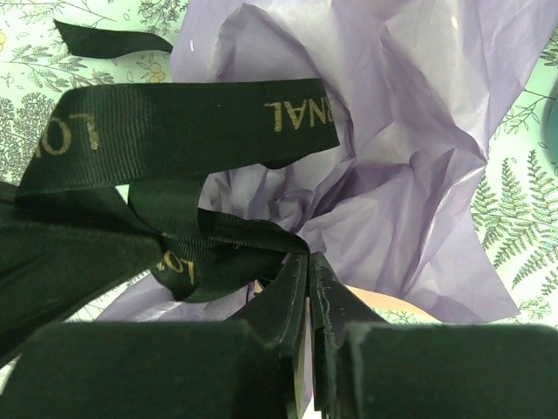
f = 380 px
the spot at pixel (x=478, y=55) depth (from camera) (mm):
137
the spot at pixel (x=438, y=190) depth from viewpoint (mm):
159
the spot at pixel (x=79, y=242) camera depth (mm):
117
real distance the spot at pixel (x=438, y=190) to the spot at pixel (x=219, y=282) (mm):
100
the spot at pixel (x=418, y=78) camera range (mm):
141
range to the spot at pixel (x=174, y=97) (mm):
105
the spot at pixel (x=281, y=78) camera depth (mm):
148
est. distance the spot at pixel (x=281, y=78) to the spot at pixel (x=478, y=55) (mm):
76
